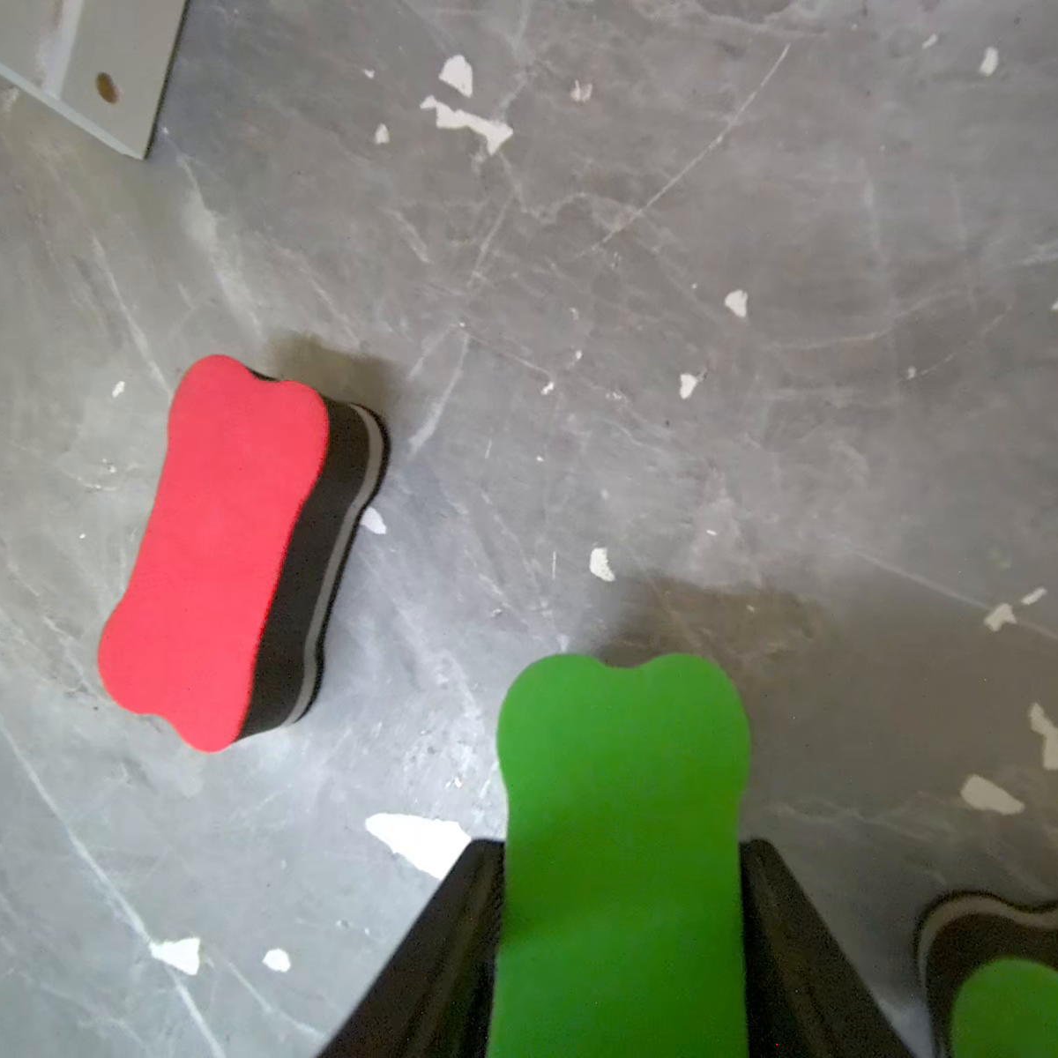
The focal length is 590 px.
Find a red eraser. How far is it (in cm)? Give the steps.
Pixel: (276, 457)
Edges: (185, 740), (293, 383)
Apparent size = √((293 − 185)² + (740 − 383)²) = 373 px
Physical size ≈ 7.0 cm
Depth = focal length × physical size / apparent size = 590 × 7.0 / 373 = 11.1 cm
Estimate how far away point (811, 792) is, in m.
0.113
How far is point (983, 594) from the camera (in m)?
0.108
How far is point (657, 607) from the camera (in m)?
0.120
